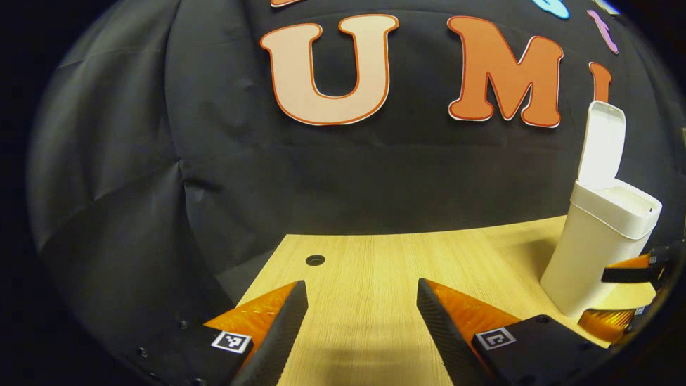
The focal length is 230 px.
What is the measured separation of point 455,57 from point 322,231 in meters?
0.638

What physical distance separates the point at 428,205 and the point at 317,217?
313 mm

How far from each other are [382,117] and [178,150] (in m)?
0.533

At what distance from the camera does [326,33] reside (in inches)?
15.51

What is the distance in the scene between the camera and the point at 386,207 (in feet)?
1.941

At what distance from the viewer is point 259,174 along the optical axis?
602 millimetres

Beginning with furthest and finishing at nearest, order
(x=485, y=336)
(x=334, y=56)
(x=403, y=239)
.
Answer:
(x=403, y=239) > (x=334, y=56) > (x=485, y=336)

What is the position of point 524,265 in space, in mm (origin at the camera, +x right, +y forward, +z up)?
(441, 393, -209)

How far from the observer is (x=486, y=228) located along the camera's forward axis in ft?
1.891

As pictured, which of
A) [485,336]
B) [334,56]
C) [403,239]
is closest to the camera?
[485,336]

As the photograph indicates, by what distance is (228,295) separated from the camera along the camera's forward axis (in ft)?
2.133

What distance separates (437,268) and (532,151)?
0.441 meters

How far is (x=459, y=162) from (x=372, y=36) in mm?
402

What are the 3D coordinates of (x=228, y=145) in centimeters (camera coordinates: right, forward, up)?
(-31.4, 54.6, 14.4)

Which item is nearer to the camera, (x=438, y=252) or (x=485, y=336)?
(x=485, y=336)

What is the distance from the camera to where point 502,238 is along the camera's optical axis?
509 millimetres

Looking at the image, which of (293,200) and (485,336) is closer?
(485,336)

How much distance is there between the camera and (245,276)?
0.666 meters

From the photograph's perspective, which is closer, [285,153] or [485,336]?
[485,336]

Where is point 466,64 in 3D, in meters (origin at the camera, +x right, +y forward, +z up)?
(0.270, 0.370, 0.328)

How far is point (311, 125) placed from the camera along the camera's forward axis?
1.697ft

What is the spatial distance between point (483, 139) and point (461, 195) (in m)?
0.181

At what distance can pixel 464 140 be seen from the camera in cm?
46.9
